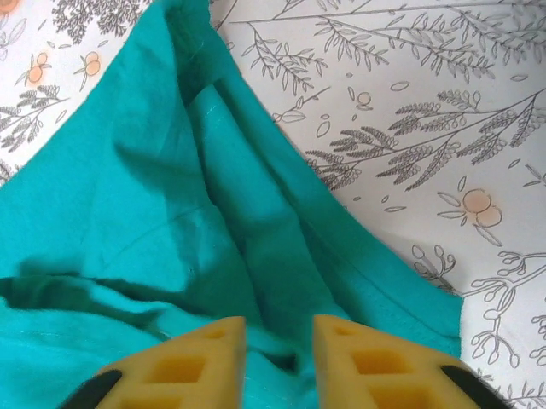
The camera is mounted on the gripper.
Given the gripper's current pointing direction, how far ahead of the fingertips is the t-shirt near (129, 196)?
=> 2.4 in.
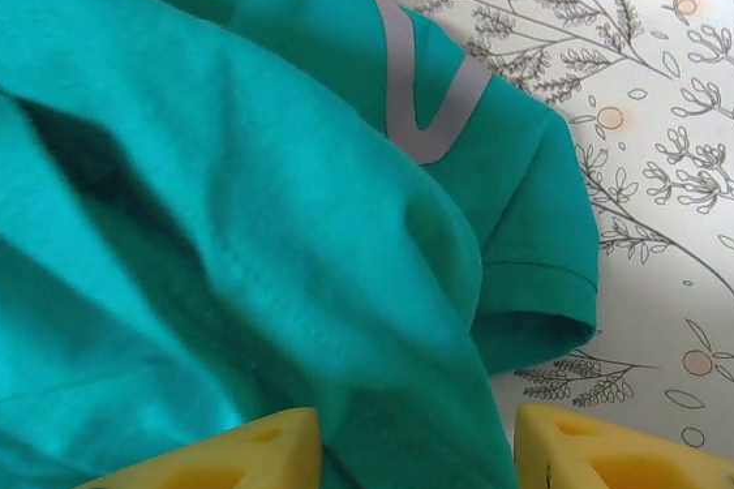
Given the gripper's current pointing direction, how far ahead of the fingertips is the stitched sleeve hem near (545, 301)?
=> 2.5 in.
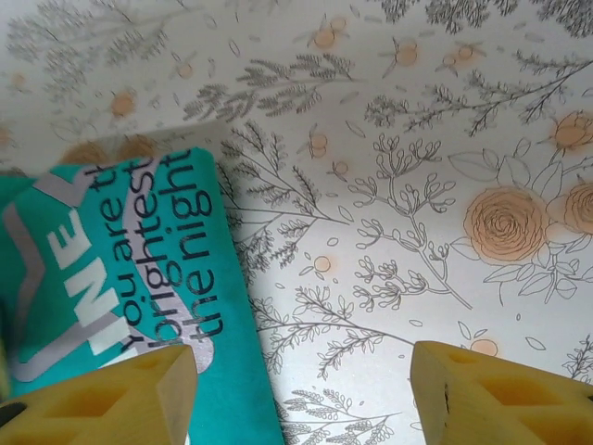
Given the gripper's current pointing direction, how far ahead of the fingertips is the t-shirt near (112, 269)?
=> 3.7 in.
